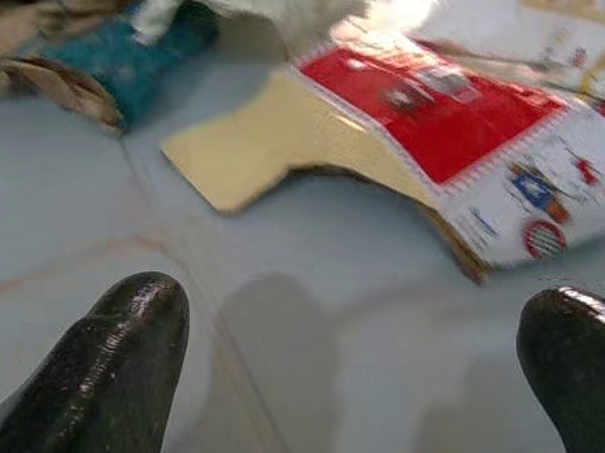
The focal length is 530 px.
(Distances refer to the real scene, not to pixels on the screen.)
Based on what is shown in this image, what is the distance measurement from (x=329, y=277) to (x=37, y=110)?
0.115 metres

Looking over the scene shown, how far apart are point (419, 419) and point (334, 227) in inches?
2.46

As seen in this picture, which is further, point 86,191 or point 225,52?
point 225,52

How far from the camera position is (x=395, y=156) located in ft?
0.550

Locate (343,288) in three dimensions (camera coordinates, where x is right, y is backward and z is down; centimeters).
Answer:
(1.1, -14.3, 1.7)

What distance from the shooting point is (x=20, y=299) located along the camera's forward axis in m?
0.128

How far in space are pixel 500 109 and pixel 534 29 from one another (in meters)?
0.097

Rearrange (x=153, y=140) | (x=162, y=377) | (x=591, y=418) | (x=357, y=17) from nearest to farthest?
(x=591, y=418) < (x=162, y=377) < (x=153, y=140) < (x=357, y=17)

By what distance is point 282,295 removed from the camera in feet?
0.456

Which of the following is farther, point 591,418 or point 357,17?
point 357,17

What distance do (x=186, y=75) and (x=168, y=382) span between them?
137 millimetres

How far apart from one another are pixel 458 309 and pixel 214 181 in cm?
8.2

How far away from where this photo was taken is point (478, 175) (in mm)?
169

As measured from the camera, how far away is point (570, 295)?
0.293ft

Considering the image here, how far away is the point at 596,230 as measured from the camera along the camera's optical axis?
0.164 metres

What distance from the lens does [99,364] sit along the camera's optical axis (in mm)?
72

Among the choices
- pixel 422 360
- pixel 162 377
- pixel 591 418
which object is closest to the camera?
pixel 591 418

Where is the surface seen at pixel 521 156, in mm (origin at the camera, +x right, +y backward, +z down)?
(74, -177, -24)

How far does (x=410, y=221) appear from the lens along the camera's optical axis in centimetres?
16.5

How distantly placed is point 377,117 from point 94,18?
0.116 meters

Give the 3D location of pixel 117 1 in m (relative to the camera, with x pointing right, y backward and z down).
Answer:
(-0.072, -0.214, -0.088)

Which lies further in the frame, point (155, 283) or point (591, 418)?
point (155, 283)

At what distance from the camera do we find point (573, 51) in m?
0.250
